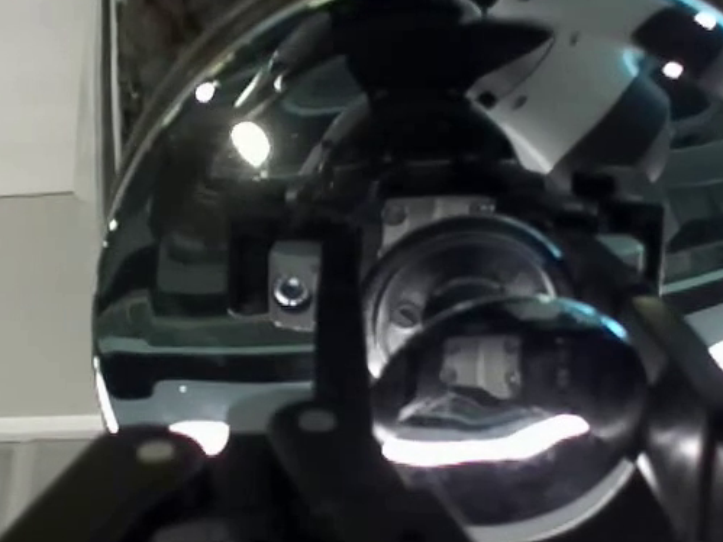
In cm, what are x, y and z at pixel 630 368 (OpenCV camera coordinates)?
(3.9, 1.4, 15.8)

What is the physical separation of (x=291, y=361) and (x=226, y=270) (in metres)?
0.020

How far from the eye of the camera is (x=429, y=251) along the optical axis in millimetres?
165

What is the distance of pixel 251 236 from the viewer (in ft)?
0.577

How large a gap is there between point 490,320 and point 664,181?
0.045 m

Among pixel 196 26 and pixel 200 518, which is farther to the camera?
pixel 196 26

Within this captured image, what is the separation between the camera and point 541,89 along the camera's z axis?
0.171 meters

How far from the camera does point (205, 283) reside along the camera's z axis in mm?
178

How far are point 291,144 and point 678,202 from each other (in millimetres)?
66

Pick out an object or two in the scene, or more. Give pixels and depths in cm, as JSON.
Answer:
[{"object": "silver lid", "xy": [474, 121], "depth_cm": 17.2}]

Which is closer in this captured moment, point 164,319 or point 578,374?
point 578,374

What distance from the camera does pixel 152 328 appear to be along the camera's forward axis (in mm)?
180

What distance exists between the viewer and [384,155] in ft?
0.564

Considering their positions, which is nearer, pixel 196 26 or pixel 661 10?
pixel 661 10

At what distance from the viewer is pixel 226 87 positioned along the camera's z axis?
6.58 inches

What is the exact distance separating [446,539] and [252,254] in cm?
8.8

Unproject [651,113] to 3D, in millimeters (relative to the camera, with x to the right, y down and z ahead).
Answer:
(47, -26, 174)

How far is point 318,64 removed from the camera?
0.548ft
